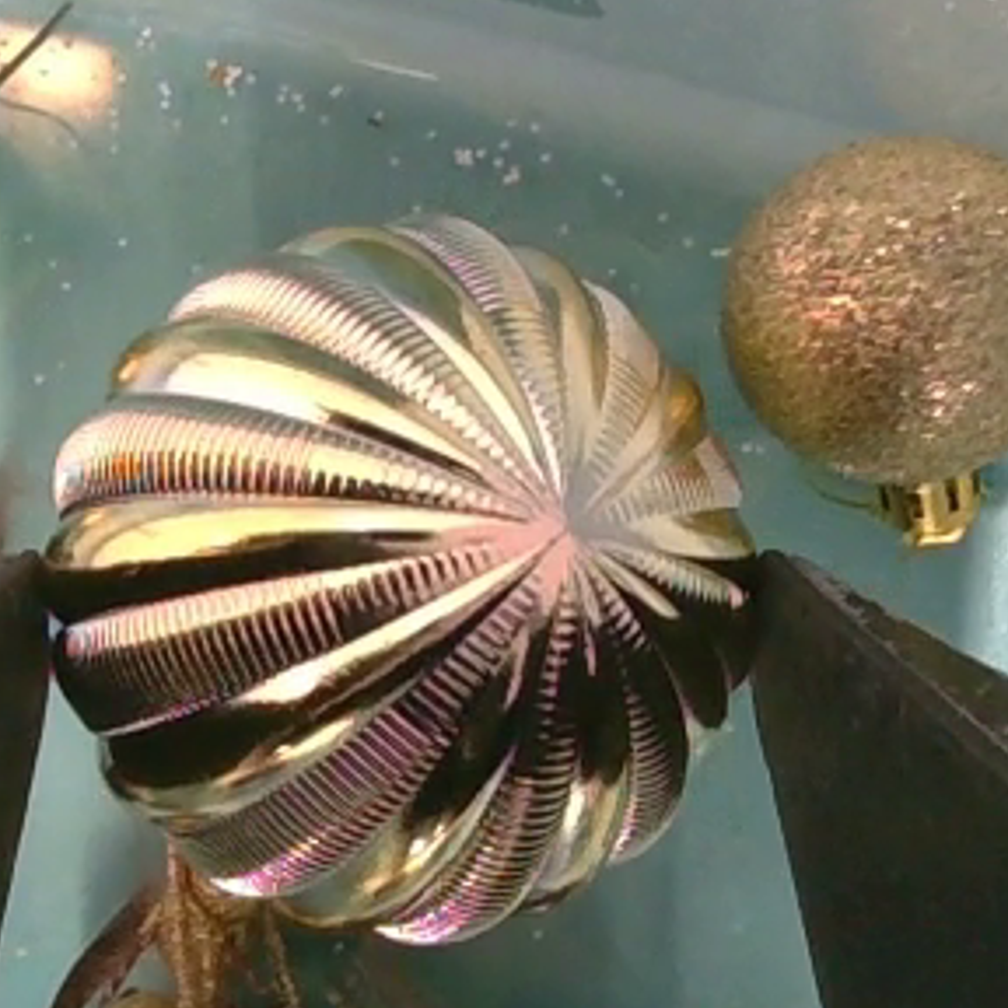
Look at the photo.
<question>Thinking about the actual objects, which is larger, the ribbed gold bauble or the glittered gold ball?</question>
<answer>the ribbed gold bauble</answer>
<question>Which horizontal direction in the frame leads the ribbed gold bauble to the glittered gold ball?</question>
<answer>right</answer>
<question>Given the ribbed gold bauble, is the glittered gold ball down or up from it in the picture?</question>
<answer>up</answer>
